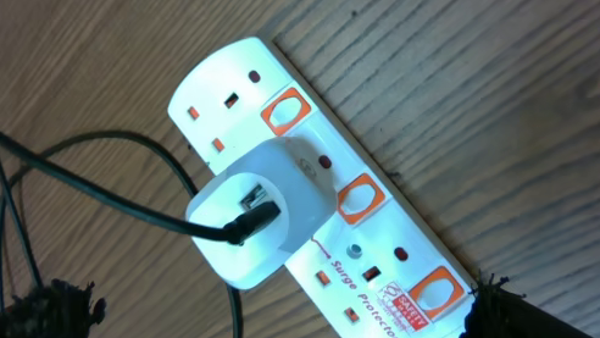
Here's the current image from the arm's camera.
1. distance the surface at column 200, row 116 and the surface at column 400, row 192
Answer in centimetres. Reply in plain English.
Roughly 11.1cm.
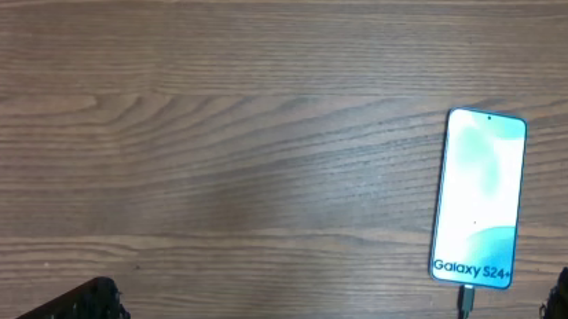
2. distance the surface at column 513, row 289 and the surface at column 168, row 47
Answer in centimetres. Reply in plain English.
Roughly 38.4cm.
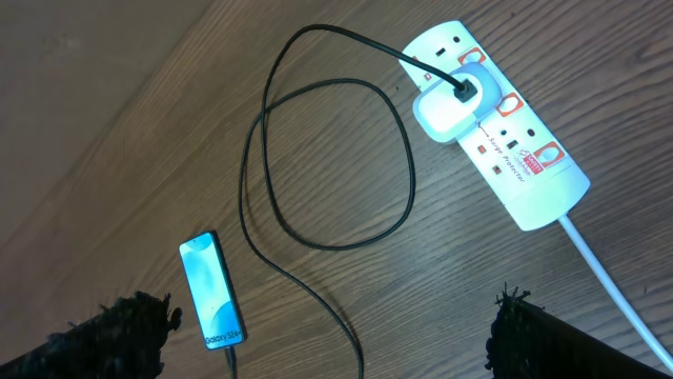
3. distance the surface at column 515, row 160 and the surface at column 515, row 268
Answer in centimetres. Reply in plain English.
Roughly 10.3cm.
